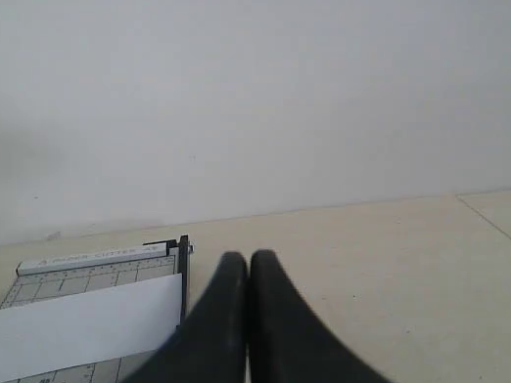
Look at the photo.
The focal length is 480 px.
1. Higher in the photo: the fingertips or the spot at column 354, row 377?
the fingertips
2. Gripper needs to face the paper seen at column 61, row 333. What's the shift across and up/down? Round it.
left: 16 cm / down: 23 cm
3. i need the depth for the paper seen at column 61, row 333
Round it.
43 cm
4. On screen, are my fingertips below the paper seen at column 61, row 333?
no
